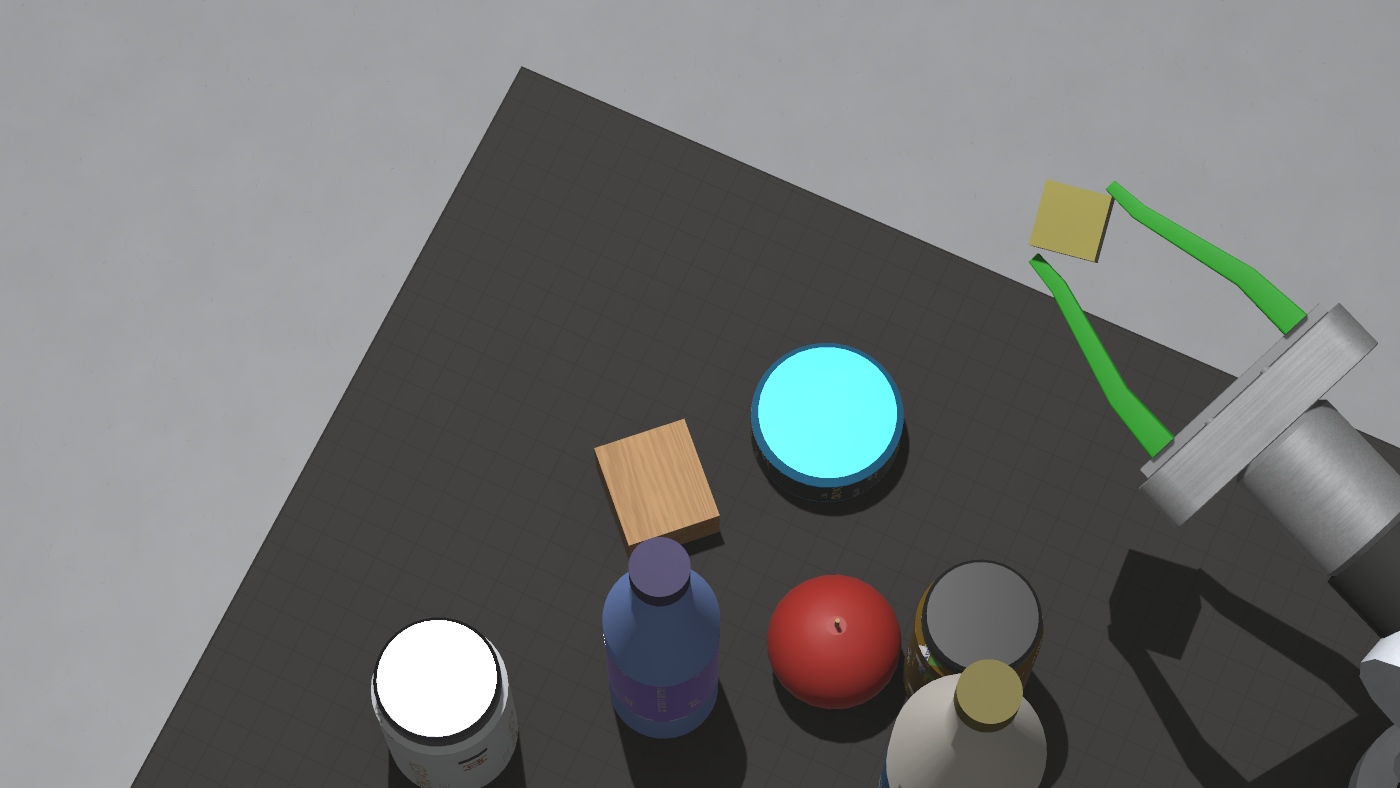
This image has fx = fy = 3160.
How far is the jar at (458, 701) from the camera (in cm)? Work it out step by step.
Physical span ~ 7.1 cm
Edge pixels: (378, 719), (510, 690)
Span in the image = sqrt((510 - 378)**2 + (719 - 690)**2) = 135 px
Distance = focal length * physical span / span in the image = 3160 * 7.1 / 135 = 166.2 cm
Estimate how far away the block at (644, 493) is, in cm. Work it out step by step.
Physical span ~ 5.5 cm
Edge pixels: (610, 505), (704, 474)
Span in the image = sqrt((704 - 610)**2 + (505 - 474)**2) = 99 px
Distance = focal length * physical span / span in the image = 3160 * 5.5 / 99 = 175.6 cm
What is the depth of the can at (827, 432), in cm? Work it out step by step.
Physical span ~ 8.9 cm
Edge pixels: (827, 343), (827, 501)
Span in the image = 501 - 343 = 158 px
Distance = focal length * physical span / span in the image = 3160 * 8.9 / 158 = 178.0 cm
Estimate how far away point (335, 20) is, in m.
2.83
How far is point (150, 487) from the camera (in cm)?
268.0
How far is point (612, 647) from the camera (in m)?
1.60
